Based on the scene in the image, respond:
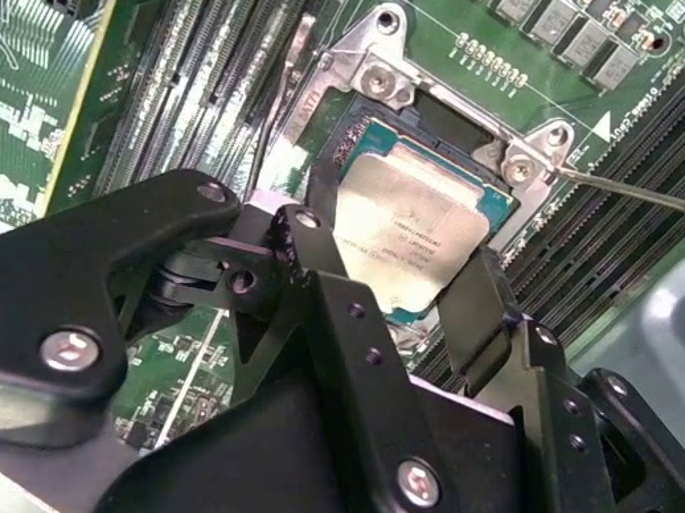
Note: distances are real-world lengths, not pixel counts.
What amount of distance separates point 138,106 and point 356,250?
71 millimetres

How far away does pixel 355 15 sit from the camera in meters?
0.130

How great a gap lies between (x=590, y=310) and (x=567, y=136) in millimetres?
64

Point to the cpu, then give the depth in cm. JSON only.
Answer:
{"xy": [407, 229], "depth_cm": 14.3}

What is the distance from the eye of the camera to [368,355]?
0.078m

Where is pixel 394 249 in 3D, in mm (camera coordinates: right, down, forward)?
(15, -2, 147)

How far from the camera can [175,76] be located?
138 mm

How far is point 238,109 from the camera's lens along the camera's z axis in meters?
0.143

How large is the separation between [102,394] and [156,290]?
1.59 inches

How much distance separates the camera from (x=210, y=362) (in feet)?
0.638

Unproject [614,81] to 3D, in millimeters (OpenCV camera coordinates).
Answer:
(69, -45, 130)

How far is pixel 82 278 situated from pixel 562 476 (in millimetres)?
73

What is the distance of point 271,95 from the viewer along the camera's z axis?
0.462 feet

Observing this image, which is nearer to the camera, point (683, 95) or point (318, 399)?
point (318, 399)

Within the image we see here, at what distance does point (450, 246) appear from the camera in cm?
14.6

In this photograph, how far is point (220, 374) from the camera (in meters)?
0.198

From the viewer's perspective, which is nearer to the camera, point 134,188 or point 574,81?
point 134,188

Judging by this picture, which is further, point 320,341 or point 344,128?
point 344,128
